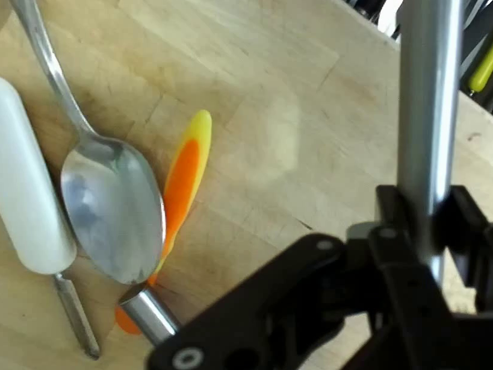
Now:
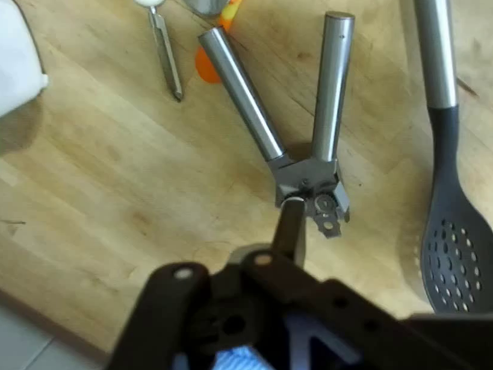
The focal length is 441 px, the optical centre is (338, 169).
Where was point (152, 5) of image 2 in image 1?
[57, 272]
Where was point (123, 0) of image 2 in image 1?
[18, 264]
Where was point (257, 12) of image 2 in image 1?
[188, 258]
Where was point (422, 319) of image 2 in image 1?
on the gripper
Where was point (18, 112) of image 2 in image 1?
out of view
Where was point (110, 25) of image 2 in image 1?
[1, 290]
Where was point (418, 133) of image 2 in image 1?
hidden
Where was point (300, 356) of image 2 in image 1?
on the gripper
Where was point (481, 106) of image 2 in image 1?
hidden
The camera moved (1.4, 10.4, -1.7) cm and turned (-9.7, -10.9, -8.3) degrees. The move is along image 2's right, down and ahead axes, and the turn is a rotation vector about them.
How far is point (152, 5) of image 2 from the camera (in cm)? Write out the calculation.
Match in image 1: (57, 272)
Lens distortion: small
Without the rotation = (57, 272) rotated by (9.7, 10.9, 8.3) degrees = (161, 159)
Disparity in y = 159 - 5 = 154 px
Pixels from centre = 159 - 169 = -10 px
Depth = (focal length * move down - pixels from centre * move ahead) / disparity = (441 * 10.4 - (-10) * (-1.7)) / 154 = (4586.4 - 17) / 154 = 4569.4 / 154 = 29.7 cm
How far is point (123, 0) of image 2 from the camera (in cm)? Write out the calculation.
Match in image 1: (18, 264)
Lens distortion: small
Without the rotation = (18, 264) rotated by (9.7, 10.9, 8.3) degrees = (131, 146)
Disparity in y = 146 - 0 = 146 px
Pixels from centre = 146 - 169 = -23 px
Depth = (focal length * move down - pixels from centre * move ahead) / disparity = (441 * 10.4 - (-23) * (-1.7)) / 146 = (4586.4 - 39.1) / 146 = 4547.3 / 146 = 31.1 cm
